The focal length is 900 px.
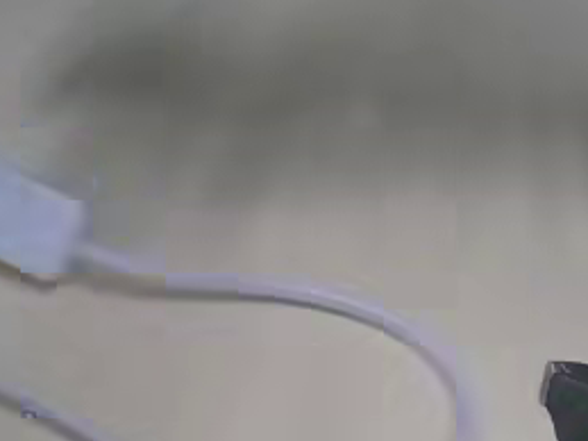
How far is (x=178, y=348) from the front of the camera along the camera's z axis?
0.227m

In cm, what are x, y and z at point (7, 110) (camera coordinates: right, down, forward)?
(-9.2, -3.6, 28.4)

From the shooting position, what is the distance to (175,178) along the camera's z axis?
278mm

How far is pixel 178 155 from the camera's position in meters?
0.287

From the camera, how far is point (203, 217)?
0.268 metres

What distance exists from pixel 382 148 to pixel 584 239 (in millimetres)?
73

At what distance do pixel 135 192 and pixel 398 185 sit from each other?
0.092 m

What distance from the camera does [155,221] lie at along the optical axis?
0.260 meters

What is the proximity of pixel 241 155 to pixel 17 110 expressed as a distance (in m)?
0.074

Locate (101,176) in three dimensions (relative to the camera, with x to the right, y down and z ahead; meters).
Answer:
(-0.058, -0.013, 0.268)

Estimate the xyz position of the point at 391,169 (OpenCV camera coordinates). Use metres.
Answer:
(0.032, -0.017, 0.315)

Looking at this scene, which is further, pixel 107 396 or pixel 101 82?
pixel 101 82

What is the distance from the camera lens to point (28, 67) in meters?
0.306

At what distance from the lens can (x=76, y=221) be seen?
24.8 centimetres

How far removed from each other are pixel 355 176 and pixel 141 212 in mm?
80

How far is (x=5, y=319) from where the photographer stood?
22.0 cm

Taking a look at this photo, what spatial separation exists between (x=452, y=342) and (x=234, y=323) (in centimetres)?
6.2

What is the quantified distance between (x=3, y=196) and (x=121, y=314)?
0.166ft

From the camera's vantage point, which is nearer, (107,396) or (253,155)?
(107,396)

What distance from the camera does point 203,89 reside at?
1.058 feet
